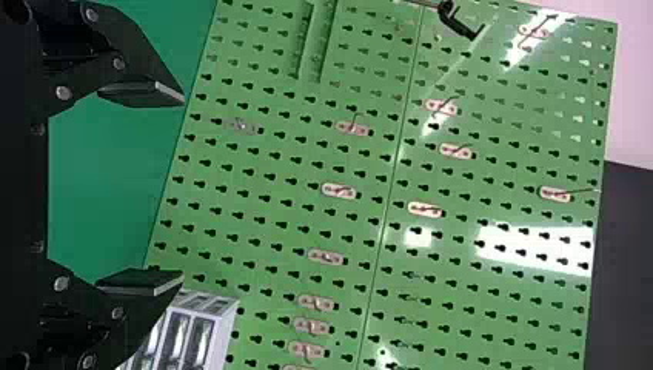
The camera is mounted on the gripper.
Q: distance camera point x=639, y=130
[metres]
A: It's about 0.938 m away.
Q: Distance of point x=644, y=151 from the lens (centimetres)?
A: Depth: 93.2 cm.
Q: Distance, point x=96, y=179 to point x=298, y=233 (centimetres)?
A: Roughly 39.1 cm in a straight line.
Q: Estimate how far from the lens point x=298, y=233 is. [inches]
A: 29.2 in.
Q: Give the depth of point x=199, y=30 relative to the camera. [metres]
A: It's roughly 0.750 m from the lens.
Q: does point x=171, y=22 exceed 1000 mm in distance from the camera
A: no
